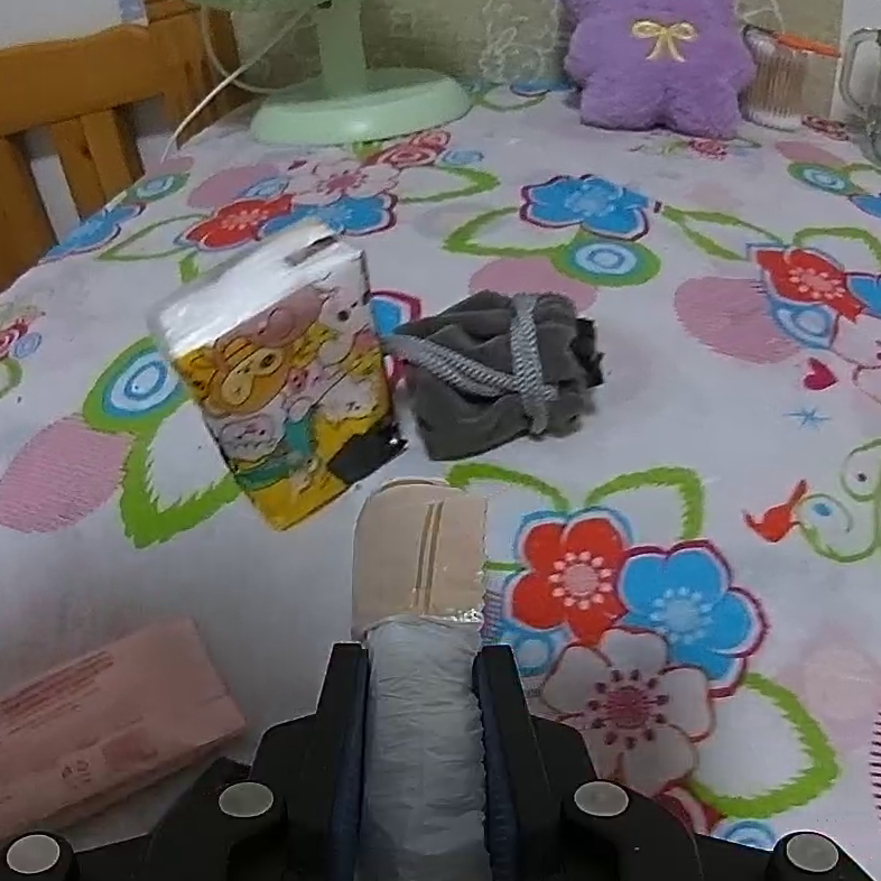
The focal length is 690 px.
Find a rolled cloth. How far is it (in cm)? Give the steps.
Position in the image: (476, 383)
Edges: (406, 390), (595, 346)
Apparent size = √((595 - 406)² + (390 - 346)²) = 194 px
True size ≈ 5.7 cm
Distance from the camera = focal length · true size / apparent size = 690 · 5.7 / 194 = 20.3 cm
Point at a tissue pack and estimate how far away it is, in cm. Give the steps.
Position in the image: (284, 388)
Edges: (206, 425), (375, 330)
Apparent size = √((375 - 206)² + (425 - 330)²) = 194 px
True size ≈ 4.7 cm
Distance from the camera = focal length · true size / apparent size = 690 · 4.7 / 194 = 16.7 cm
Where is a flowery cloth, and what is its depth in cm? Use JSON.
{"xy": [760, 352], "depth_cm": 23.5}
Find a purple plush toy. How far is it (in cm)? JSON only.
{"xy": [654, 33], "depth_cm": 37.7}
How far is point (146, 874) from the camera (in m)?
0.063
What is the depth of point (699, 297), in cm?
26.4
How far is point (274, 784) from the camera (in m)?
0.086
